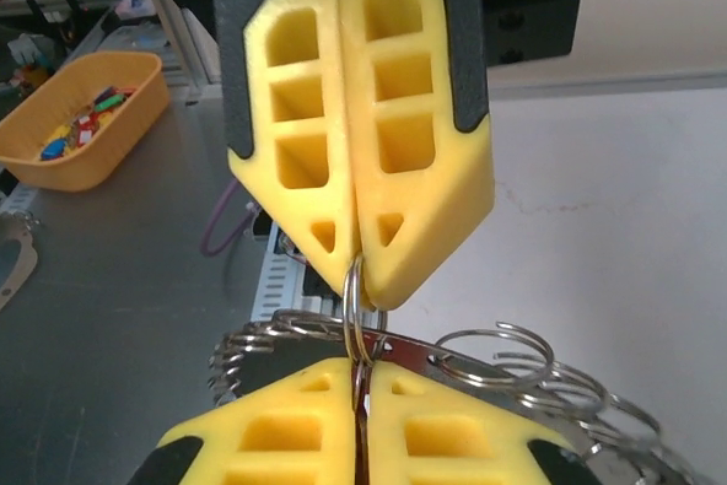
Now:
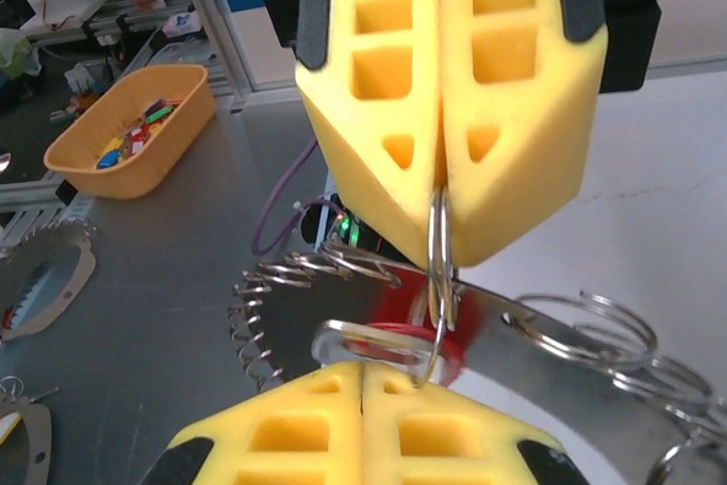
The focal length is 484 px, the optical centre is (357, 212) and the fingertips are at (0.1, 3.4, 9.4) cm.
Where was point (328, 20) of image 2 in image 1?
[250, 106]
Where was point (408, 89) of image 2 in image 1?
[326, 177]
